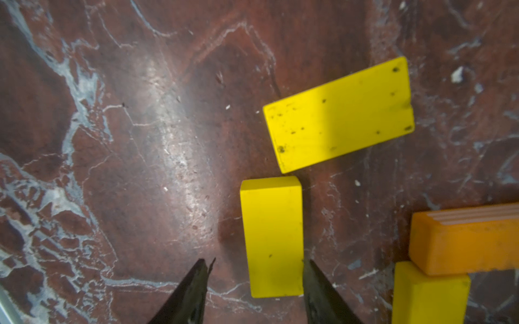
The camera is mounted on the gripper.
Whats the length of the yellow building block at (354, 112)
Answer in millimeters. 61mm
